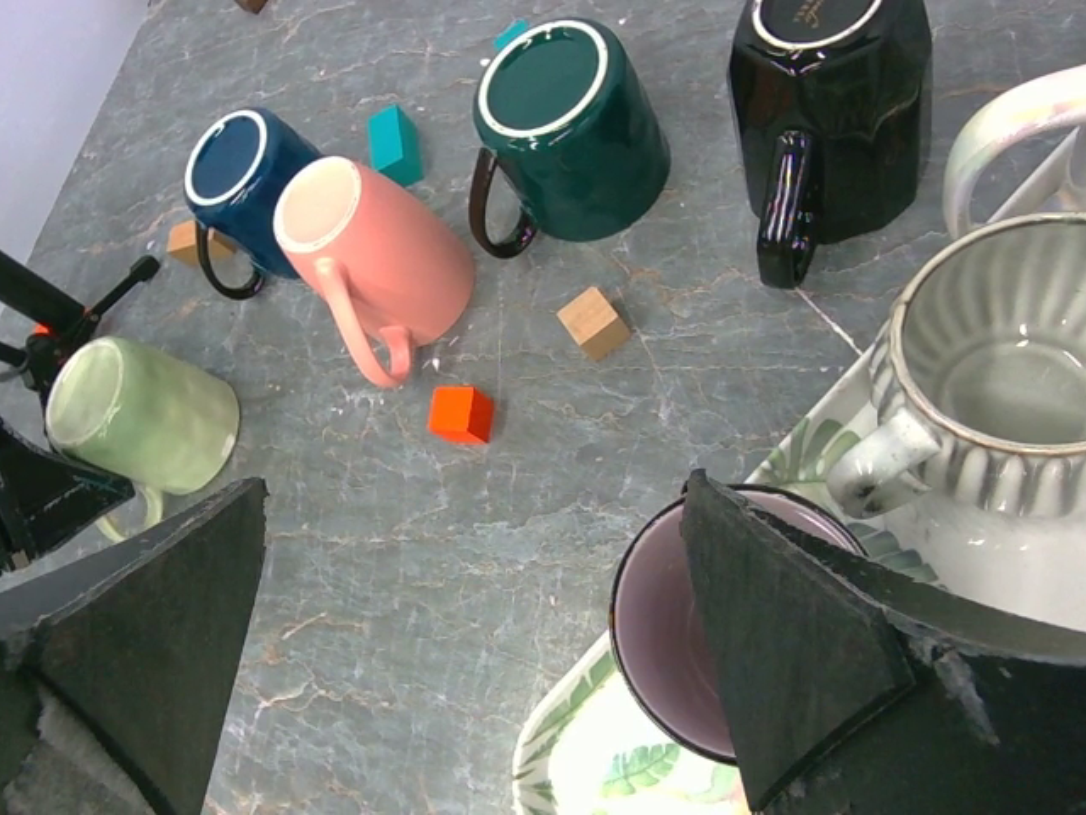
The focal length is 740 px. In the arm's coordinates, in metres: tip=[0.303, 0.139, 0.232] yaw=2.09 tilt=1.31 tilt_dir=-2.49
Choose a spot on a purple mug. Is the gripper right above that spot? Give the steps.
Purple mug: pixel (654, 629)
Spot straight below the gripper: (647, 586)
Offset right in the picture: about -0.001 m
Offset up in the picture: about -0.014 m
Picture right, in the arm's axes = (cos(yaw), sin(yaw)) = (cos(2.09), sin(2.09)) = (-0.496, 0.868)
Picture up, in the arm's axes = (-sin(yaw), cos(yaw)) = (-0.868, -0.496)
Move = offset right * picture right + offset up * picture up = -0.001 * (-0.496, 0.868) + (-0.014) * (-0.868, -0.496) = (0.013, 0.006) m
New position = tip + move = (0.303, 0.139) + (0.013, 0.006) = (0.316, 0.145) m
Length of the move = sqrt(0.013^2 + 0.006^2) = 0.014 m
Lined up (within 0.02 m)? 0.014 < 0.02, so yes
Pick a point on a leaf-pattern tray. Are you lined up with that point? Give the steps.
Leaf-pattern tray: pixel (598, 756)
Spot straight below the gripper: (647, 586)
Offset right in the picture: about -0.049 m
Offset up in the picture: about -0.061 m
Picture right, in the arm's axes = (cos(yaw), sin(yaw)) = (cos(2.09), sin(2.09)) = (-0.496, 0.868)
Picture up, in the arm's axes = (-sin(yaw), cos(yaw)) = (-0.868, -0.496)
Move = offset right * picture right + offset up * picture up = -0.049 * (-0.496, 0.868) + (-0.061) * (-0.868, -0.496) = (0.077, -0.012) m
New position = tip + move = (0.303, 0.139) + (0.077, -0.012) = (0.380, 0.127) m
Length of the move = sqrt(0.077^2 + (-0.012)^2) = 0.078 m
Lined up (within 0.02 m)? 0.078 >= 0.02, so no
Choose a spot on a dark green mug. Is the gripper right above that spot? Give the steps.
Dark green mug: pixel (570, 128)
Spot straight below the gripper: (647, 586)
Offset right in the picture: about -0.016 m
Offset up in the picture: about 0.214 m
Picture right, in the arm's axes = (cos(yaw), sin(yaw)) = (cos(2.09), sin(2.09)) = (-0.496, 0.868)
Picture up, in the arm's axes = (-sin(yaw), cos(yaw)) = (-0.868, -0.496)
Move = offset right * picture right + offset up * picture up = -0.016 * (-0.496, 0.868) + 0.214 * (-0.868, -0.496) = (-0.178, -0.120) m
New position = tip + move = (0.303, 0.139) + (-0.178, -0.120) = (0.125, 0.019) m
Length of the move = sqrt((-0.178)^2 + (-0.120)^2) = 0.215 m
Lined up (within 0.02 m)? 0.215 >= 0.02, so no
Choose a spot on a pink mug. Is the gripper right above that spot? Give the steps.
Pink mug: pixel (377, 255)
Spot straight below the gripper: (647, 586)
Offset right in the picture: about -0.127 m
Offset up in the picture: about 0.180 m
Picture right, in the arm's axes = (cos(yaw), sin(yaw)) = (cos(2.09), sin(2.09)) = (-0.496, 0.868)
Picture up, in the arm's axes = (-sin(yaw), cos(yaw)) = (-0.868, -0.496)
Move = offset right * picture right + offset up * picture up = -0.127 * (-0.496, 0.868) + 0.180 * (-0.868, -0.496) = (-0.093, -0.200) m
New position = tip + move = (0.303, 0.139) + (-0.093, -0.200) = (0.210, -0.061) m
Length of the move = sqrt((-0.093)^2 + (-0.200)^2) = 0.221 m
Lined up (within 0.02 m)? 0.221 >= 0.02, so no
